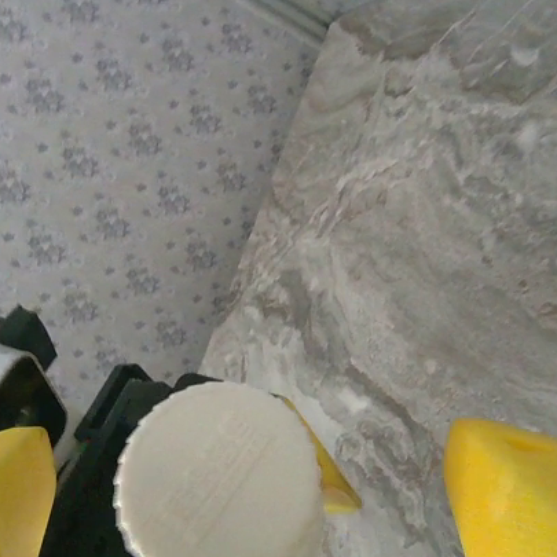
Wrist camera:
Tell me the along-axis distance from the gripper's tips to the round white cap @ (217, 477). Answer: approximately 0.3 in
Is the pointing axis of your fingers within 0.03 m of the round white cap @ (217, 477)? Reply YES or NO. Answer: YES
